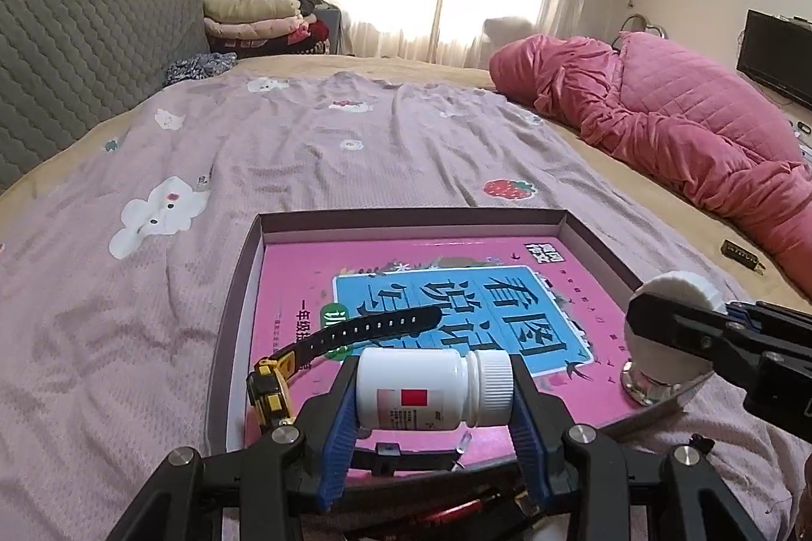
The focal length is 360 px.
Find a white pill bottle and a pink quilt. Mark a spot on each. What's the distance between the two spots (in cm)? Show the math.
White pill bottle: pixel (408, 389), depth ≈ 10.0 cm
Pink quilt: pixel (717, 146), depth ≈ 59.5 cm
Offset across the image ≈ 70.9 cm
Depth offset = 59.5 − 10.0 = 49.5 cm
Distance = √(offset across the image² + depth offset²) = √(70.9² + 49.5²) = 86.5 cm
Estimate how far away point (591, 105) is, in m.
0.799
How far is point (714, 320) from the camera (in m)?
0.108
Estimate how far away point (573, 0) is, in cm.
235.3
